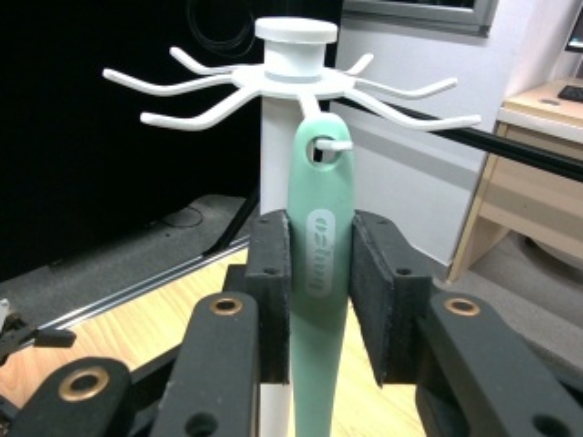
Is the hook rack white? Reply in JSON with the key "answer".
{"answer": "yes"}

Need to know how much deeper the point at (219, 213) is than the point at (50, 121). Answer in a sentence.
Relative to the camera, the point at (219, 213) is deeper than the point at (50, 121) by 76 centimeters.

How far into the scene is the point at (246, 33), counting from the camera? Answer in a sentence.
The point at (246, 33) sits 153 centimeters from the camera.

Along the viewing direction, how far away is the mint-green spatula located at (319, 264)? Answer in a sentence.
Along the camera's viewing axis, the mint-green spatula located at (319, 264) is 11 centimeters out.

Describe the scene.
A dark gripper is closed around a mint-green utensil handle that hangs from a white rack with several curved hooks. The rack stands over a light wood-look surface. Behind it are a black area, a pale wall, grey carpet and part of a wooden desk.

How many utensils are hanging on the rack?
There is one utensil hanging on the rack.

Please compute the straight-line distance between the point at (270, 99) and the mint-green spatula located at (319, 264). Answer in a sentence.
The mint-green spatula located at (319, 264) lies at a distance from the point at (270, 99) of about 7 centimeters.

